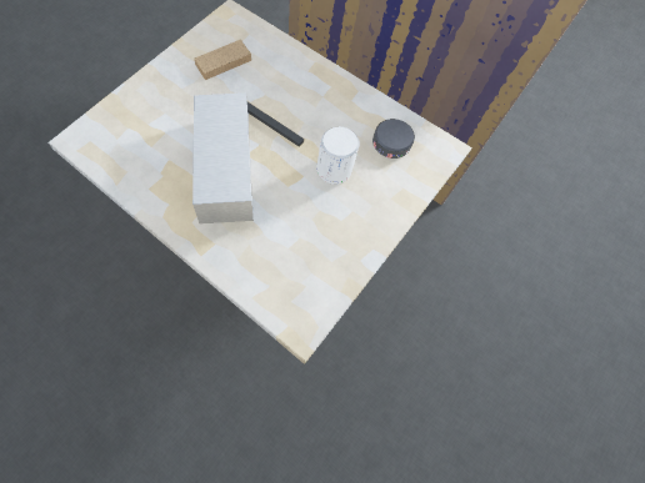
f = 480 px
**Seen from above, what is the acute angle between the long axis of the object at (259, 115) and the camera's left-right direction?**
36°

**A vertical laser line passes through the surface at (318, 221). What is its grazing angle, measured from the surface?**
90°

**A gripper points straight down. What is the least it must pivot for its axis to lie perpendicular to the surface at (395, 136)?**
0°

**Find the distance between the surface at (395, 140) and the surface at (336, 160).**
0.175 m

